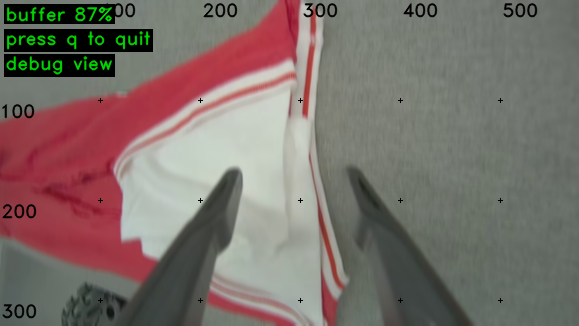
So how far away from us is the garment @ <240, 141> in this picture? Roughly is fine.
about 16 centimetres
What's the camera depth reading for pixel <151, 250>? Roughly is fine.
about 17 centimetres
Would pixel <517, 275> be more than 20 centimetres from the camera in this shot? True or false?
false
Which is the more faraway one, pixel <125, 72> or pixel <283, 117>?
pixel <125, 72>
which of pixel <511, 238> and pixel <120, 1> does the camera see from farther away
pixel <120, 1>
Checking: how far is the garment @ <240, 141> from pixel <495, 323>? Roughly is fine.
about 17 centimetres
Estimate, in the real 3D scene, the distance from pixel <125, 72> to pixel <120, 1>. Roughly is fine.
about 8 centimetres
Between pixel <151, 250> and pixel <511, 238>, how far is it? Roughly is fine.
about 21 centimetres
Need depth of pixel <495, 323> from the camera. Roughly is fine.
about 13 centimetres
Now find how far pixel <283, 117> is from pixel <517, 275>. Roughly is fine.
about 15 centimetres
